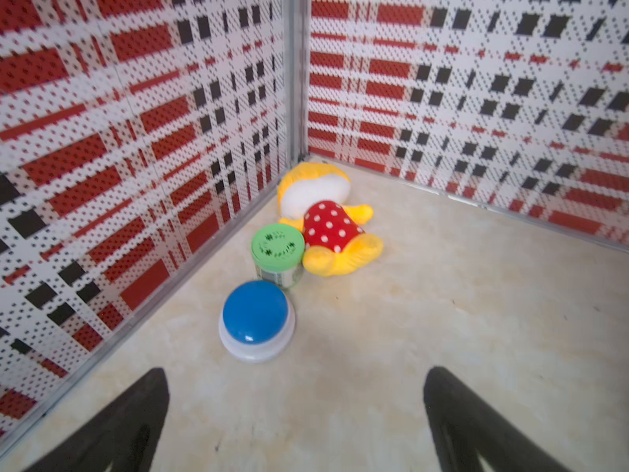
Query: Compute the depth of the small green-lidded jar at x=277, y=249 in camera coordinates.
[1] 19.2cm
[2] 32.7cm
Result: 2
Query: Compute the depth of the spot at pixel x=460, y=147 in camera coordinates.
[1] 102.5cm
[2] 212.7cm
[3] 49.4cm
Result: 3
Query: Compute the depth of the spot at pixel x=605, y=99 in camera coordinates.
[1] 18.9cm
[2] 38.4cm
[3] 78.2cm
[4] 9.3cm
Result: 2
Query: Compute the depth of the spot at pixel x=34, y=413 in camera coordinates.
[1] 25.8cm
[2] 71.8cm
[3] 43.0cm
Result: 1
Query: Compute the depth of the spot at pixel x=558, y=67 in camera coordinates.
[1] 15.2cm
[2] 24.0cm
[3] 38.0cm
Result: 3
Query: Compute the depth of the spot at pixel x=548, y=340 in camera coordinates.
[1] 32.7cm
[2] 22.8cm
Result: 1
